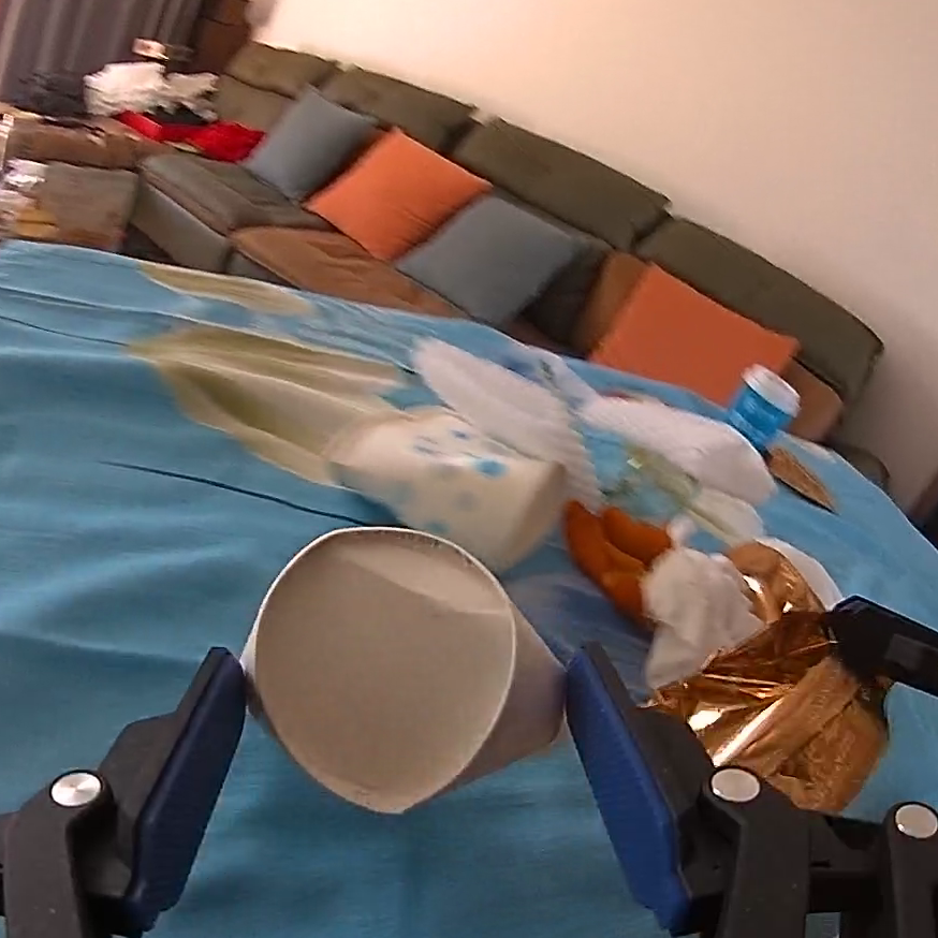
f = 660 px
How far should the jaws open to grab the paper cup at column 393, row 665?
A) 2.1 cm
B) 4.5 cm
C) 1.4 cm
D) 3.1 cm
B
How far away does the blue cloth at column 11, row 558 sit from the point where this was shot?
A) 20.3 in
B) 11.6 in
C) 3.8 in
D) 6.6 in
D
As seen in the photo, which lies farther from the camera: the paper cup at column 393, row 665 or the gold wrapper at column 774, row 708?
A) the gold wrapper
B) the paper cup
A
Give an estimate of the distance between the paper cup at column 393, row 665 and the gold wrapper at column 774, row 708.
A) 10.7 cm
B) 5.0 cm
A
